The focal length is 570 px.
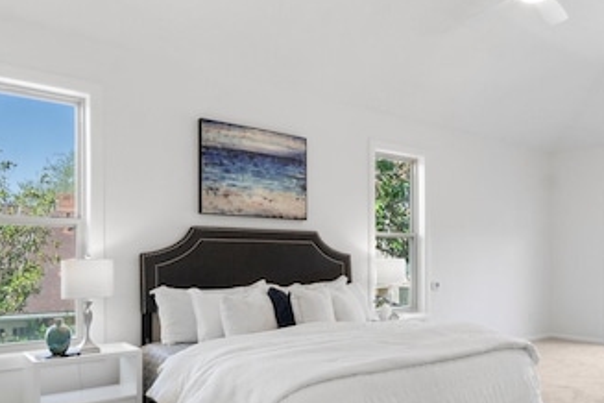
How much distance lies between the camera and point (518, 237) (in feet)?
22.4

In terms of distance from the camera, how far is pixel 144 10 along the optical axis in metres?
4.06

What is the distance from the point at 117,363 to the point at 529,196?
5.31 m

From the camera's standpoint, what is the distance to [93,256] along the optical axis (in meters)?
4.04

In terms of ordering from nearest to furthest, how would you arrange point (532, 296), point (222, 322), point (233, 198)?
1. point (222, 322)
2. point (233, 198)
3. point (532, 296)

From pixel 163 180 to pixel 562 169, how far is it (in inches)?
210

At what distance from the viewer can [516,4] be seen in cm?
441

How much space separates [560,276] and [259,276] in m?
4.54

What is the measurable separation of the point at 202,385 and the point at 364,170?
3.06 meters

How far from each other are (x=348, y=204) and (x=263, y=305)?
167 cm

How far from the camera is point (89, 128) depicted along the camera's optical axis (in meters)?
4.13

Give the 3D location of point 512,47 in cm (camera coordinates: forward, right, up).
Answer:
(510, 192, 139)

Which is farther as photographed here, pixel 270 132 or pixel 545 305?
pixel 545 305

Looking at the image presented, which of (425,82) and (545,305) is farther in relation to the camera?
(545,305)

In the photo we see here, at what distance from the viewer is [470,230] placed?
631 cm

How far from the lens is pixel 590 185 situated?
6917 millimetres

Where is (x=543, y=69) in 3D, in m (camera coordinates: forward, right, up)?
(5.52, 2.41, 1.31)

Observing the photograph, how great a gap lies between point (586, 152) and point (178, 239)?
536 centimetres

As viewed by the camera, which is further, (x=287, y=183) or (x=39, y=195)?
(x=287, y=183)

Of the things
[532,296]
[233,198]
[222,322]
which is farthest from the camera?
[532,296]

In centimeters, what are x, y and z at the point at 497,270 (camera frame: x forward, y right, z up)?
(654, 237, -83)

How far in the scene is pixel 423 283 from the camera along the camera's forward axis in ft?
19.1

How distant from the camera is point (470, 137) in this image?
644cm
